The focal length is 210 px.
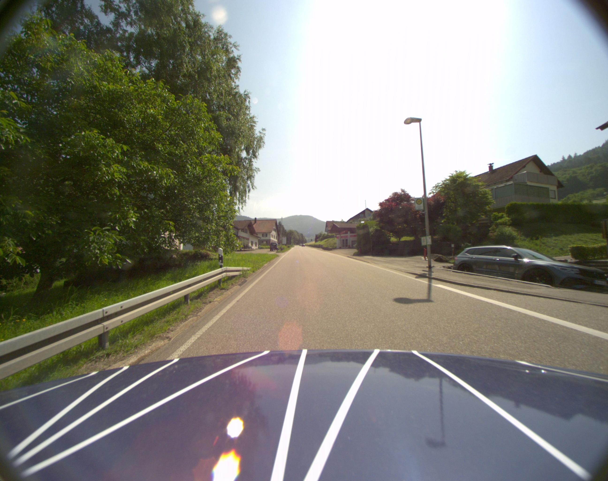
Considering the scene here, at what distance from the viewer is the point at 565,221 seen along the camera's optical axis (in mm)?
23404

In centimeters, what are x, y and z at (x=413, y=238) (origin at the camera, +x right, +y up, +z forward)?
(1338, 53, 2647)

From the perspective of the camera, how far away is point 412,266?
13766 millimetres

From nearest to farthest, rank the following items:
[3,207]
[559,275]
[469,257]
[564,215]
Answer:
[3,207] < [559,275] < [469,257] < [564,215]

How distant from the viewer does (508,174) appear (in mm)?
29476

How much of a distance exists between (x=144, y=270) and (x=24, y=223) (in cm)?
1031

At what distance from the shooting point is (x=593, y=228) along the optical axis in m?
21.9

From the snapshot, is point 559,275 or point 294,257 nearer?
point 559,275

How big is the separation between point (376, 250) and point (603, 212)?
25556 millimetres

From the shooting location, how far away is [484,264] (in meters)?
9.08

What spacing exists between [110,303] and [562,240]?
3121 cm

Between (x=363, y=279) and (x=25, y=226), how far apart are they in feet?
30.4

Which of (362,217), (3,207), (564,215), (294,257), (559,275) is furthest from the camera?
(362,217)

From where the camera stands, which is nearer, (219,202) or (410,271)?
(219,202)

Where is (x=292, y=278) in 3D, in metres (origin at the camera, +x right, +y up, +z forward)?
(-0.57, -1.61, 9.76)

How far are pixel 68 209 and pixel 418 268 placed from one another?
14.1m

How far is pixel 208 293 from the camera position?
6253 mm

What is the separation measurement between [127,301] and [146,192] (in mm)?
4367

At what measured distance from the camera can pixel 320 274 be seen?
34.5ft

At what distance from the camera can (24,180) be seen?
5196mm

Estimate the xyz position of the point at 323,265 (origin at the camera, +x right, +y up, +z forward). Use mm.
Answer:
(1226, -1535, 14648)

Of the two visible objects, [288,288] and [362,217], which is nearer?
[288,288]

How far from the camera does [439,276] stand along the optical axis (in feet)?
29.5
